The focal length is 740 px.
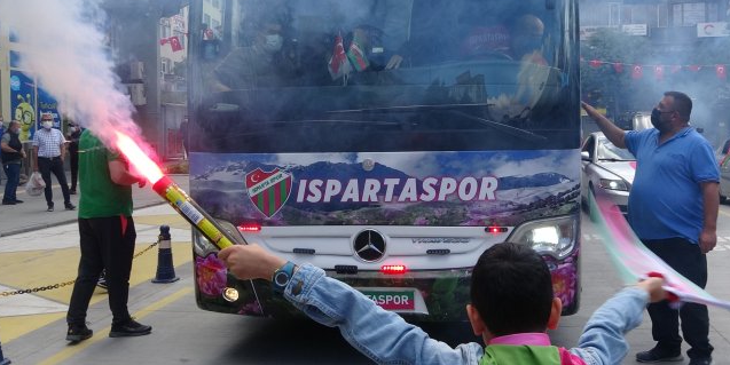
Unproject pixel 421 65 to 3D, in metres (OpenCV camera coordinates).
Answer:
(0.35, -0.73, 4.60)

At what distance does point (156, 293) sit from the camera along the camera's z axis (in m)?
7.80

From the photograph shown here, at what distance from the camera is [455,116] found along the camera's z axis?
4.48m

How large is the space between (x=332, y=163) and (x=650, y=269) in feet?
8.59

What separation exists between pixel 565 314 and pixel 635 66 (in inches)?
770

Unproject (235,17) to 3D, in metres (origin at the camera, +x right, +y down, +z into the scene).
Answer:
(-0.86, -1.10, 4.96)

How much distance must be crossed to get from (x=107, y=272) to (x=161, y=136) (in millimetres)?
17001

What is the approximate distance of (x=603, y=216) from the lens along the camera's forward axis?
2676 mm

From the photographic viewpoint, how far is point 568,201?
4560 millimetres

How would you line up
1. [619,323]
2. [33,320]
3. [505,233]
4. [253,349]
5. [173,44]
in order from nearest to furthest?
[619,323]
[505,233]
[253,349]
[33,320]
[173,44]

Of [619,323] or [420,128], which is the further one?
[420,128]

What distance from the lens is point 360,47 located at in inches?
183

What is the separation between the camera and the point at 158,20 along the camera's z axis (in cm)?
525

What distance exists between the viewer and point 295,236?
470cm

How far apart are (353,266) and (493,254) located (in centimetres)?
281

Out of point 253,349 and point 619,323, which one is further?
point 253,349

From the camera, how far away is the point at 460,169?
14.6 feet

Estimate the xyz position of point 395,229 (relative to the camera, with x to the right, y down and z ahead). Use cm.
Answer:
(19, 29, 454)

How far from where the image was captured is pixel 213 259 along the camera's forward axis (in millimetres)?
4909

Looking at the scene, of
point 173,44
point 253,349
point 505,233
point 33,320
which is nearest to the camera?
point 505,233

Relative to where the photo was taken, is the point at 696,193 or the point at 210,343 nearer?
the point at 696,193

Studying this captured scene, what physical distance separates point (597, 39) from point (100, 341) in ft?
97.0

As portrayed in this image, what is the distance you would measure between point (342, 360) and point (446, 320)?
104 centimetres
